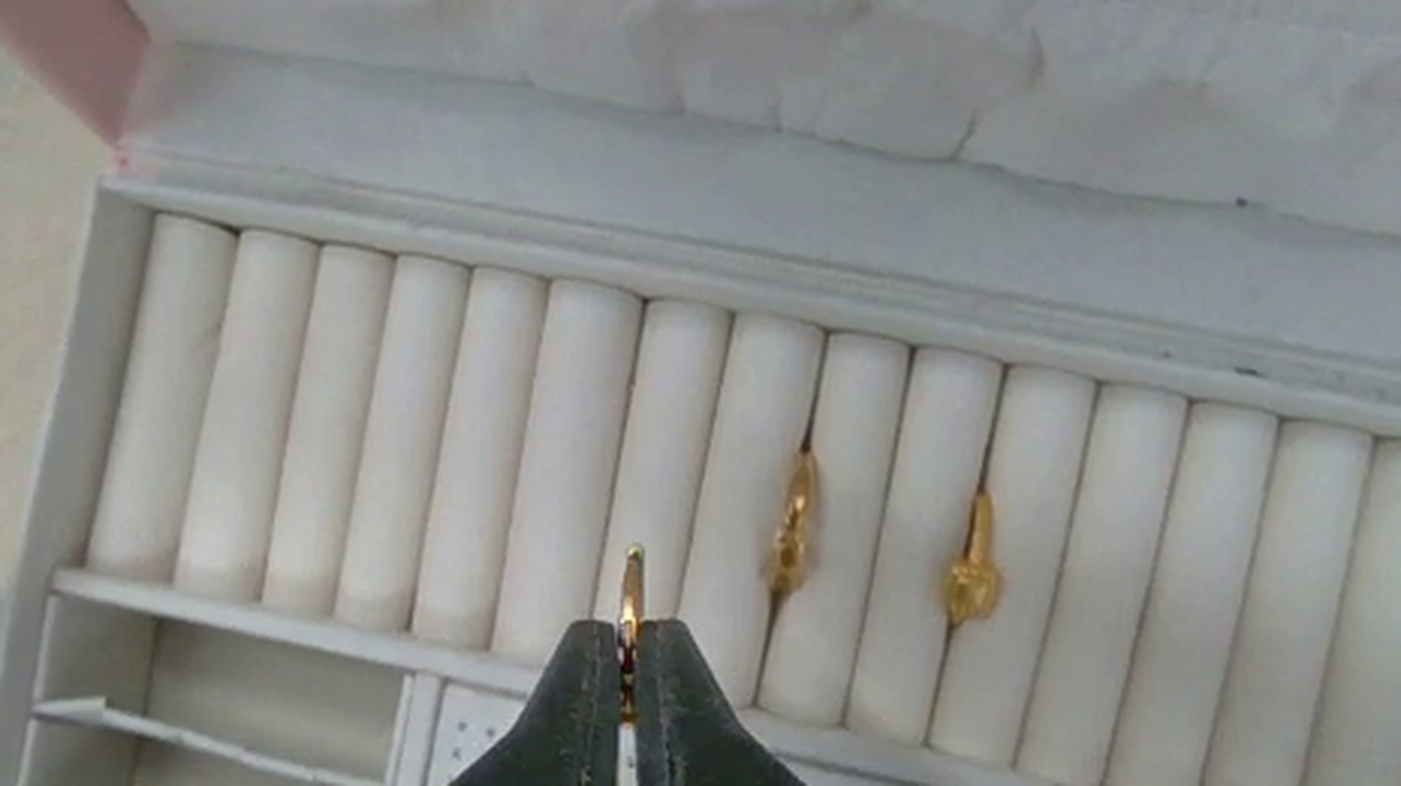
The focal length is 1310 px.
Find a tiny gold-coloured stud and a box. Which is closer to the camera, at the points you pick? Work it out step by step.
Tiny gold-coloured stud: at (977, 582), depth ~ 19.1 cm
Box: at (1297, 203), depth ~ 16.7 cm
Comparison: 16.7 < 19.1
Answer: box
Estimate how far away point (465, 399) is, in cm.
20.5
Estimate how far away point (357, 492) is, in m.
0.208
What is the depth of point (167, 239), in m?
0.207
